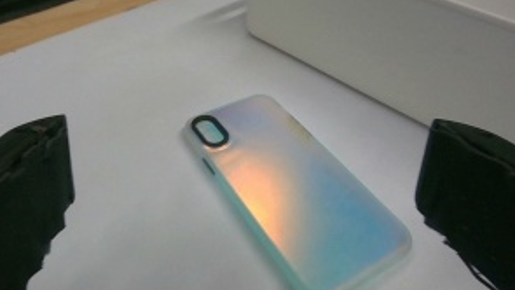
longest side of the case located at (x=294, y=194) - 15 cm
